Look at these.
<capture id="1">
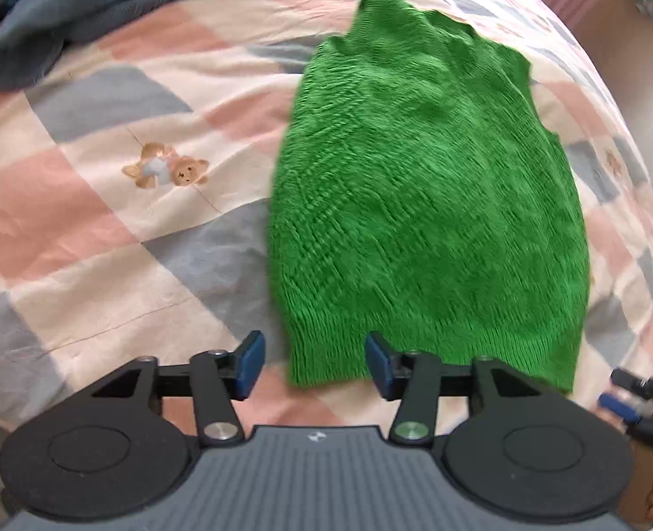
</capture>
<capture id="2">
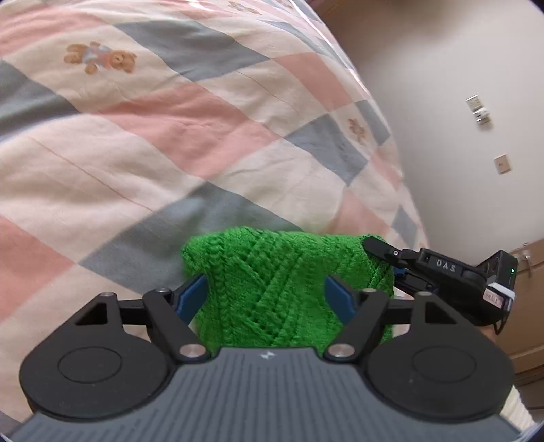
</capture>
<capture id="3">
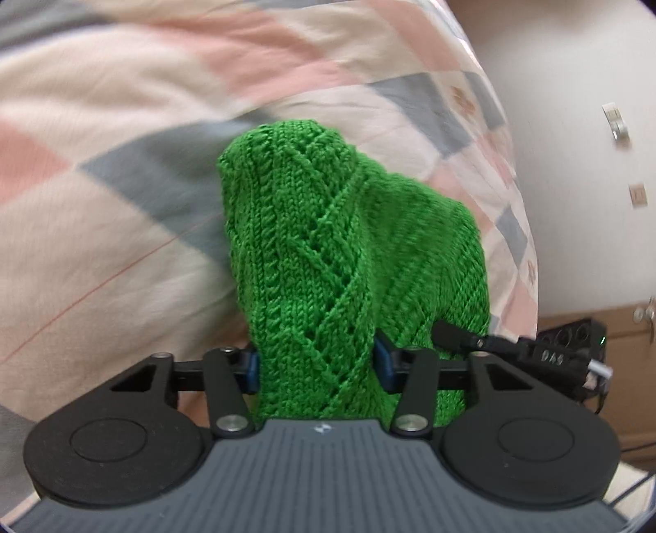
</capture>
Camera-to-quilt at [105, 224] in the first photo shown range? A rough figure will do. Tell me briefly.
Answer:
21 centimeters from the camera.
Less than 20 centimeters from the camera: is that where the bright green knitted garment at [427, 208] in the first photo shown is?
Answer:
Nope.
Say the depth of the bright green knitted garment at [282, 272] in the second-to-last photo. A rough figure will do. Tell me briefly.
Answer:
Somewhere near 18 centimeters.
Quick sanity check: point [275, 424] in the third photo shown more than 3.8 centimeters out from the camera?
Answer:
Yep.
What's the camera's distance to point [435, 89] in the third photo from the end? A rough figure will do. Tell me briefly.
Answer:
I'd say 34 centimeters.
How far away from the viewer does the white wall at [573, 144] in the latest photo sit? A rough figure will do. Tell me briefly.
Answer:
Somewhere near 101 centimeters.
